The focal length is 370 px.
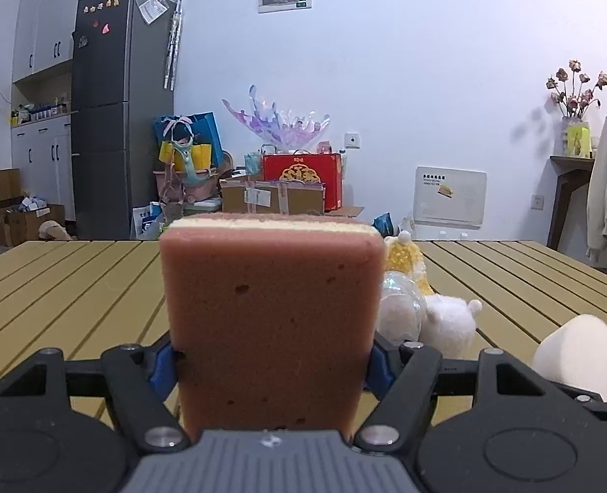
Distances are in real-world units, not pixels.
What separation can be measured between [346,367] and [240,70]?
242.5 cm

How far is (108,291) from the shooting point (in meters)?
0.444

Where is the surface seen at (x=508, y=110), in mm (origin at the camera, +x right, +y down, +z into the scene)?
(1233, -792, 1844)

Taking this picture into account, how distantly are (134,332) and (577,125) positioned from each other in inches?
86.83

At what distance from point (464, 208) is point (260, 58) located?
5.135ft

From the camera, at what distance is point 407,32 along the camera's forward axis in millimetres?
1886

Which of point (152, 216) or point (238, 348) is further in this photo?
point (152, 216)

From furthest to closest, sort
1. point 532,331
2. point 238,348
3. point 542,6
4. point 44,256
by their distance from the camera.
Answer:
point 542,6, point 44,256, point 532,331, point 238,348

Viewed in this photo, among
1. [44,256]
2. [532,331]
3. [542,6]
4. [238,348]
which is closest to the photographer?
[238,348]

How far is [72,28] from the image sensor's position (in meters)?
2.090

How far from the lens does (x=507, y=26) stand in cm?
170.2

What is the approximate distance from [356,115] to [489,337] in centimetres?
195.1

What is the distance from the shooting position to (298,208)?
168.2 cm

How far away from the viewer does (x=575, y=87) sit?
62.57 inches

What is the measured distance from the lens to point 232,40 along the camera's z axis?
2148 millimetres

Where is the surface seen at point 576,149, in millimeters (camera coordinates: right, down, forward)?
(1481, -506, 1540)

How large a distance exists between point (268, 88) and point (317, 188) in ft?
3.089

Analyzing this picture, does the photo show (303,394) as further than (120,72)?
No

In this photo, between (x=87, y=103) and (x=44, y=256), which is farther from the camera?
(x=87, y=103)

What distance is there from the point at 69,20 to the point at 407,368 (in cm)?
327.6

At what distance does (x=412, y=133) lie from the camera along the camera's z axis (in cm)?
203.7

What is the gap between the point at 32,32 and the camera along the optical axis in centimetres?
219.3

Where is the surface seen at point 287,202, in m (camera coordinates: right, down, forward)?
(-0.072, -0.199, 1.683)
